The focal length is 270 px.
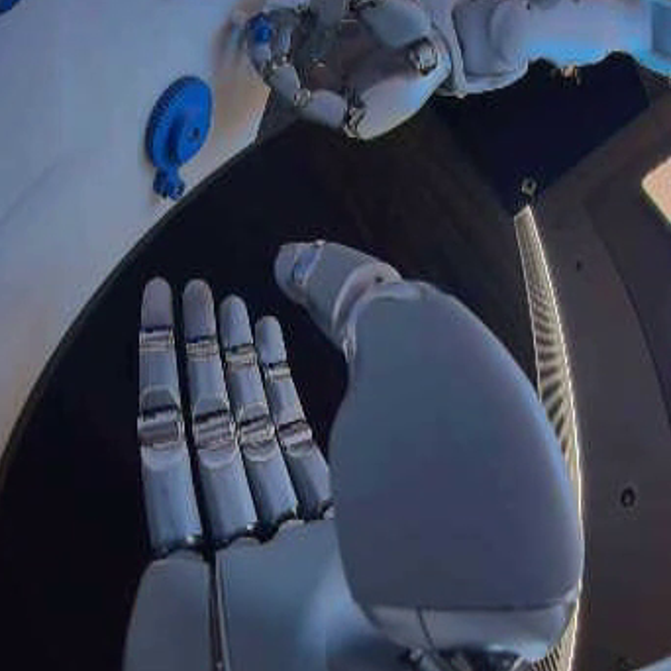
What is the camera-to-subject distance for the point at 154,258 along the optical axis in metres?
0.199

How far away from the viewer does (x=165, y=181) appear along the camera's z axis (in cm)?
16.7

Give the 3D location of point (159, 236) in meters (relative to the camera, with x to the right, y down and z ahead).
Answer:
(-0.159, -0.074, 0.206)

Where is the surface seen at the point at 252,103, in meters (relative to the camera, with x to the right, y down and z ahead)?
(-0.088, -0.197, 0.234)

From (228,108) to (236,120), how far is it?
0.028 m

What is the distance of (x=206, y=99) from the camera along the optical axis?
0.495 ft

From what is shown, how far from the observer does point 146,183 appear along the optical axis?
0.523ft

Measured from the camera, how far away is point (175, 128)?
0.141 metres

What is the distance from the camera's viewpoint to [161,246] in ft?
0.676

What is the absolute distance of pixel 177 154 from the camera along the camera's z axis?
0.500 ft

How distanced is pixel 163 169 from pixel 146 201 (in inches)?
1.25

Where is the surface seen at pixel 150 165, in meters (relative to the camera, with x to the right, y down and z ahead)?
(-0.134, -0.101, 0.153)

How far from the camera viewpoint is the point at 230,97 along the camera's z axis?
0.193 metres

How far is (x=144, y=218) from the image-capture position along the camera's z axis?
18.0 cm
